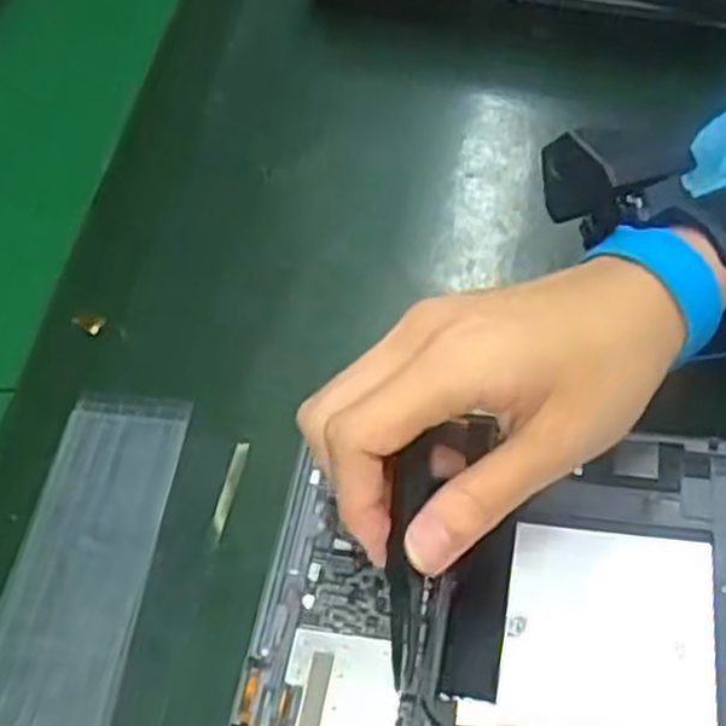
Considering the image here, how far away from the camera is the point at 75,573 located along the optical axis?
36.5cm

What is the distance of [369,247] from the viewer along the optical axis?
44.9cm

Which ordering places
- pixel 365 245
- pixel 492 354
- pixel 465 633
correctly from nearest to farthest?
pixel 492 354, pixel 465 633, pixel 365 245

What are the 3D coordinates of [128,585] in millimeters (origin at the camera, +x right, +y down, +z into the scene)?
(-90, 86, 361)

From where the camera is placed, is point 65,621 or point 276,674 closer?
point 276,674

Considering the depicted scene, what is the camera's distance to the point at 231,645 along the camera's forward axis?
358 millimetres

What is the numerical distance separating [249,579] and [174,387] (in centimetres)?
9.3

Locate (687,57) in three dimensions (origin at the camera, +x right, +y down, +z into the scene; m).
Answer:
(0.184, -0.172, 0.504)

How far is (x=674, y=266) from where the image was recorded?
31.4 cm

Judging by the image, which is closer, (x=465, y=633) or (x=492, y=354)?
(x=492, y=354)

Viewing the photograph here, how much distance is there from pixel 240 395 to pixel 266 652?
13.0 cm

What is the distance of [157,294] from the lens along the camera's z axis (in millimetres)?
429

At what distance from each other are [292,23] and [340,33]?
0.03m

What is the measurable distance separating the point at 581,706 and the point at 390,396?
4.71 inches

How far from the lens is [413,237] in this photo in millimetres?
448

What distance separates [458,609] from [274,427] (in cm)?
12.6

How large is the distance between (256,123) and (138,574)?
0.831 feet

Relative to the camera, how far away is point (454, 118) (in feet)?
1.63

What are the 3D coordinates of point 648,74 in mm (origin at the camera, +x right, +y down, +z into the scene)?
(167, -168, 523)

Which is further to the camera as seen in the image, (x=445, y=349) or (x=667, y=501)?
(x=667, y=501)

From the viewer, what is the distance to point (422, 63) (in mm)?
543

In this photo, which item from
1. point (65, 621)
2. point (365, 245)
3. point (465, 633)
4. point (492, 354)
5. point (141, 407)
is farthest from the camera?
point (365, 245)

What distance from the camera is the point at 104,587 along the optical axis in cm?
36.2
